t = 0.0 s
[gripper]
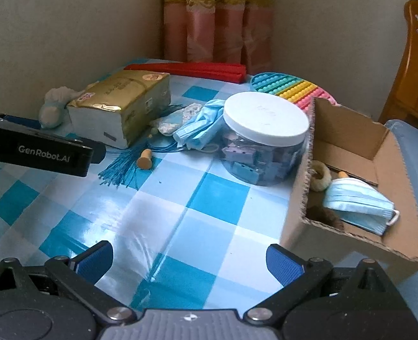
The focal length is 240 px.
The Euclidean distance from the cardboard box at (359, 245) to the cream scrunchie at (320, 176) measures 14.3 cm.
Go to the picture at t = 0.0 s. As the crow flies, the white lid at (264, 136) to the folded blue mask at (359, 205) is 12.4 cm.
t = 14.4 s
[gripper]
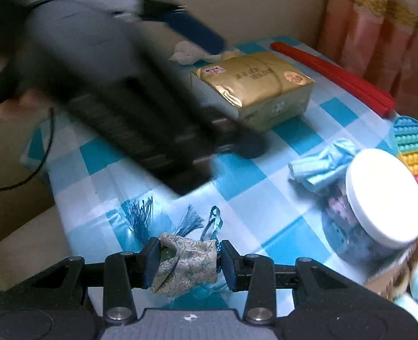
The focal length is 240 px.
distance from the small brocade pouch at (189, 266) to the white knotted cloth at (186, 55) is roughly 35.2 cm
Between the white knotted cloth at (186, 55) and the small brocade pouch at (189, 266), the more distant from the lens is the white knotted cloth.
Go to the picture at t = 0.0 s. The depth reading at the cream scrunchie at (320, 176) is 28.0 cm.
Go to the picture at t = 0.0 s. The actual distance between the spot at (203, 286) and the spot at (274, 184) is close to 14.7 cm.
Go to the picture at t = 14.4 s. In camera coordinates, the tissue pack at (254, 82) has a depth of 26.3 cm.
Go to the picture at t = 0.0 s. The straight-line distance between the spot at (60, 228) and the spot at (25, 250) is 4.7 cm.
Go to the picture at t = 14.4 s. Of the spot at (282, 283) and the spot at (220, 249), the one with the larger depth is the spot at (220, 249).
